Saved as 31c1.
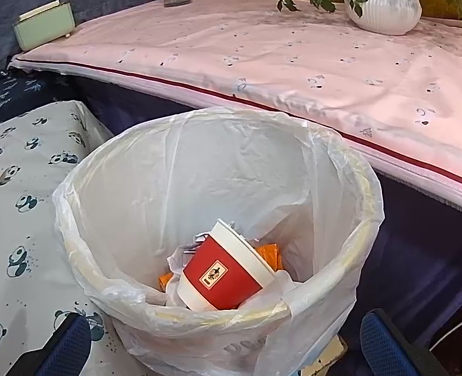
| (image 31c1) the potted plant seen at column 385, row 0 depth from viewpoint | 19.7 inches |
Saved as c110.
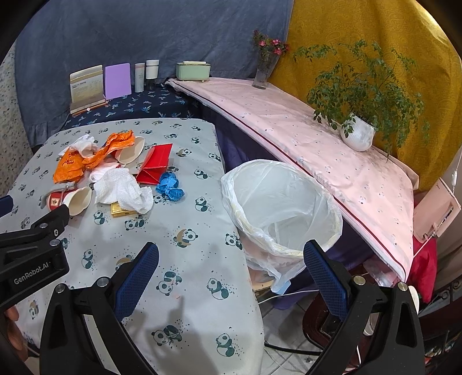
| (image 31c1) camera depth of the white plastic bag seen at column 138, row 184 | 13.7 inches |
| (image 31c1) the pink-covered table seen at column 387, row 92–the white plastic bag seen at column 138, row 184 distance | 11.1 inches |
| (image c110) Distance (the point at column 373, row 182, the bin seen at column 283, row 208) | 13.1 inches |
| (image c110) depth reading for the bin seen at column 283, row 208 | 19.2 inches |
